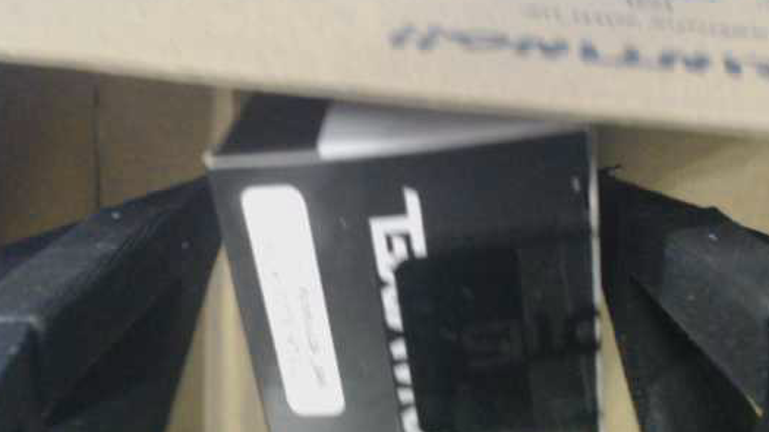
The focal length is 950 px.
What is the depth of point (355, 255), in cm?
12.6
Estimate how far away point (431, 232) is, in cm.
12.4
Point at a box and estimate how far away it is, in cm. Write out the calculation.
Pixel: (383, 229)
Edges: (234, 285), (597, 281)
Apparent size = √((597 - 234)² + (285 - 281)²) = 363 px
Real size ≈ 4.9 cm
Distance from the camera = focal length · real size / apparent size = 950 · 4.9 / 363 = 12.8 cm
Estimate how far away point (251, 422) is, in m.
0.206
